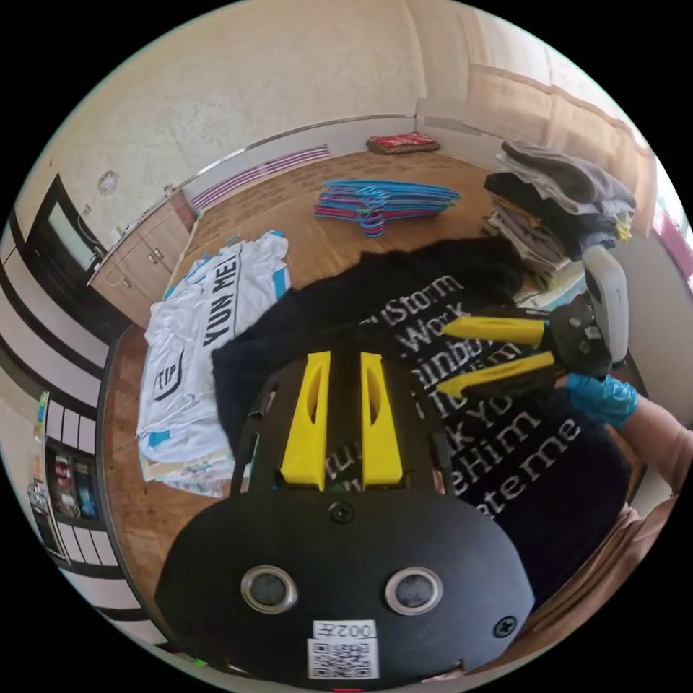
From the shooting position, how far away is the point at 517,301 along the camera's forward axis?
1.277 feet

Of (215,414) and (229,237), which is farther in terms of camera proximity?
(229,237)

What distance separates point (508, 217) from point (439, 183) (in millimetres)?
626

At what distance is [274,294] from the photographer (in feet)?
1.66

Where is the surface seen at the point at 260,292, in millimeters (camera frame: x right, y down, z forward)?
(-249, -168, 525)

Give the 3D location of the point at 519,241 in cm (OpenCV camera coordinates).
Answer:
(50.3, -32.9, 42.3)

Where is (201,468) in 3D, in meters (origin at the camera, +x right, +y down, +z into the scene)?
(-0.344, 0.269, 0.351)

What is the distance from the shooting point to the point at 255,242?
644mm

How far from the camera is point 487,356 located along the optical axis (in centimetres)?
30.7

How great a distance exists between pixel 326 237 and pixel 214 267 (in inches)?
17.83

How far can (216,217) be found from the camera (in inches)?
43.30

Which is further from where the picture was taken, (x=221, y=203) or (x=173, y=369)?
(x=221, y=203)

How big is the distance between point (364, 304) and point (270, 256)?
0.39 meters

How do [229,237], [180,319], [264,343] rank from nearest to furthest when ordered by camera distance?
[264,343], [180,319], [229,237]

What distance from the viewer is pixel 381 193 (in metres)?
0.45

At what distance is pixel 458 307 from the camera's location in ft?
1.14

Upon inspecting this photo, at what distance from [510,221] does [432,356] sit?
53.7cm

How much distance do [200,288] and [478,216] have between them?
110.4 centimetres

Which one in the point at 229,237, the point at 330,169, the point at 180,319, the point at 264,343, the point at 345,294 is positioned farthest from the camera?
the point at 330,169

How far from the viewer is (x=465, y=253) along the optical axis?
0.40 meters

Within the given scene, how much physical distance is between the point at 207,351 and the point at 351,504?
556mm

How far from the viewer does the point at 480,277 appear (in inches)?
14.28

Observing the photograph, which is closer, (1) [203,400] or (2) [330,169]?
(1) [203,400]
